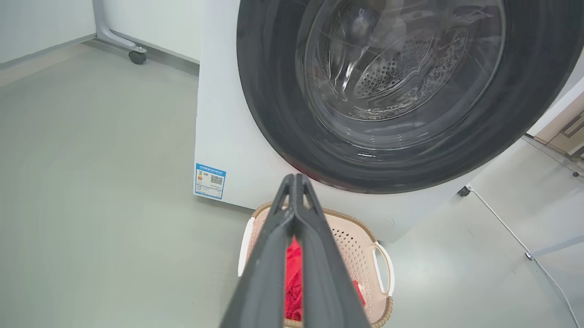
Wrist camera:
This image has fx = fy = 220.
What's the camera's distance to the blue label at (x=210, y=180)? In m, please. Roughly 0.557 m.
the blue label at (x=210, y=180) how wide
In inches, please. Probably around 2.9 in.
